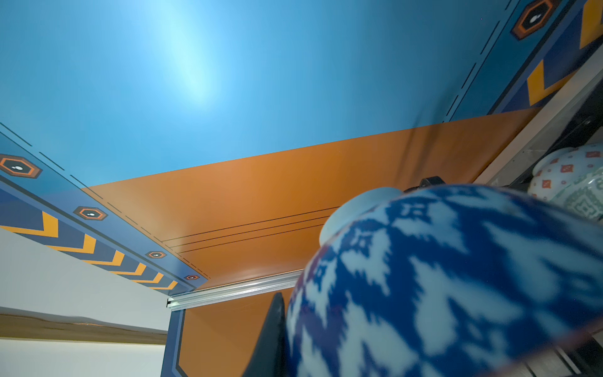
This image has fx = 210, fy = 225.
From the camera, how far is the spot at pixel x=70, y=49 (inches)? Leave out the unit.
8.0
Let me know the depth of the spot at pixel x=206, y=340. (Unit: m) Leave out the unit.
0.740
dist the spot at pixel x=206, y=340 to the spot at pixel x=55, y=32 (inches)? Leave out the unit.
33.5
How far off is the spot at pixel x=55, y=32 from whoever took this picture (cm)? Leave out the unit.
19.2
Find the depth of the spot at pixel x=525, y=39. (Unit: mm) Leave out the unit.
266
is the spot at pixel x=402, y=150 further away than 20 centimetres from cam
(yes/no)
Yes
